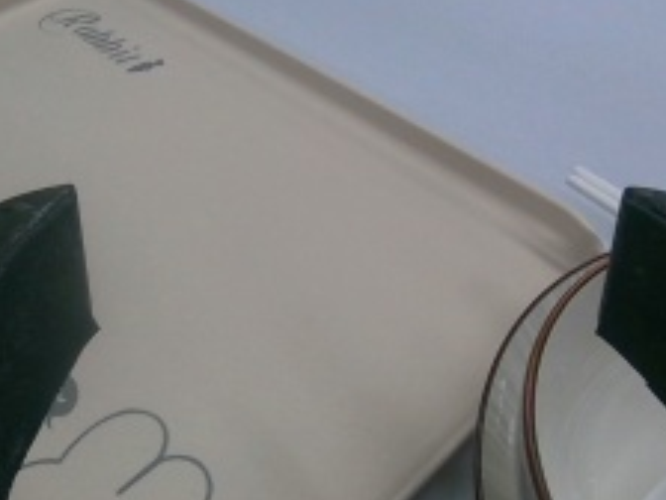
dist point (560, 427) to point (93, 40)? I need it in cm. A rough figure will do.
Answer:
about 34 centimeters
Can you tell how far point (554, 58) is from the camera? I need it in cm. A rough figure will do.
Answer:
about 34 centimeters
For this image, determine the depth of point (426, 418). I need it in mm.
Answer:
about 199 millimeters
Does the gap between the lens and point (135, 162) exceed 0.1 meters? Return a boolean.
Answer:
true
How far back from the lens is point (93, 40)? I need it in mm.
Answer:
about 370 millimeters
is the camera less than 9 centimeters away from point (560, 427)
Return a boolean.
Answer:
false
